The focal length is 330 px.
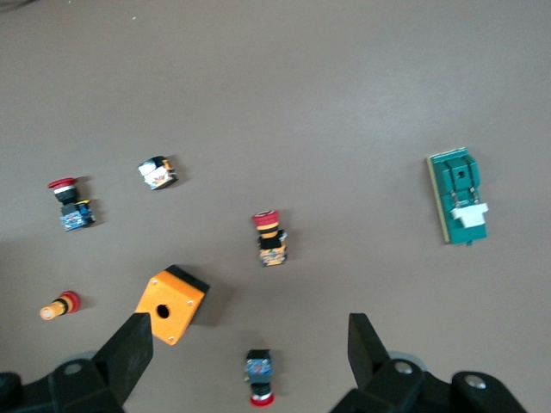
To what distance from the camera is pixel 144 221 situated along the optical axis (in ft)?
1.708

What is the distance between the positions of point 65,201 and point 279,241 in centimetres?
33.8

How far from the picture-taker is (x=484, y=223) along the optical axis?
16.41 inches

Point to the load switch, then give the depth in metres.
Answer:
[458,196], 0.415 metres

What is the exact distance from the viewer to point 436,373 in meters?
0.486

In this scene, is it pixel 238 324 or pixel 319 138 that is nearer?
pixel 319 138

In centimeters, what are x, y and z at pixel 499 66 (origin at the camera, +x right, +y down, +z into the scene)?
(28.3, -18.3, 42.1)

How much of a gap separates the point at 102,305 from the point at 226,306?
217 millimetres

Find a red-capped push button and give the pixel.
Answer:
(260, 375)

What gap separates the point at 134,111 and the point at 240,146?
6.77 inches

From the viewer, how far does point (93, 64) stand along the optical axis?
19.66 inches

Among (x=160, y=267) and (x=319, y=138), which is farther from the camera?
(x=160, y=267)

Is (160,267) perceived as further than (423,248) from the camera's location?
Yes

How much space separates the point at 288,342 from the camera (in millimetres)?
513

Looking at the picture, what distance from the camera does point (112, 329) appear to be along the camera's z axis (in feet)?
1.826

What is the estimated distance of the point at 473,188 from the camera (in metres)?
0.407

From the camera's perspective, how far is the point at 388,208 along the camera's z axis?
0.464m

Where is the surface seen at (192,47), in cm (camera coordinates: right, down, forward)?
(-12.2, -23.3, 47.5)

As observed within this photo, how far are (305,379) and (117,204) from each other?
1.323ft
